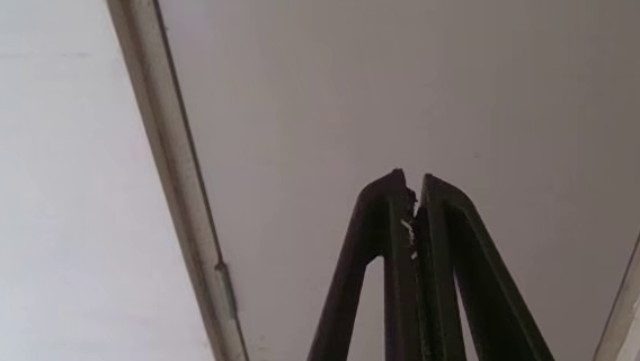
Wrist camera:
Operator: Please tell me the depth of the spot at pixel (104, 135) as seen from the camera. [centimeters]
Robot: 77.2 cm.
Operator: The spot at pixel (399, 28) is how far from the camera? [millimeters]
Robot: 700 mm.
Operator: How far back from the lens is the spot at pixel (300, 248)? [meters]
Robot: 0.909 m.
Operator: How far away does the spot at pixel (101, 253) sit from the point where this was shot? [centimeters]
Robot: 89.2 cm.
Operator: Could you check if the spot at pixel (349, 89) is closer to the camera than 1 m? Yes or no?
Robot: Yes.
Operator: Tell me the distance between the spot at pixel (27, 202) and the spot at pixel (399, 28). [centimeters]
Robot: 46.2 cm.
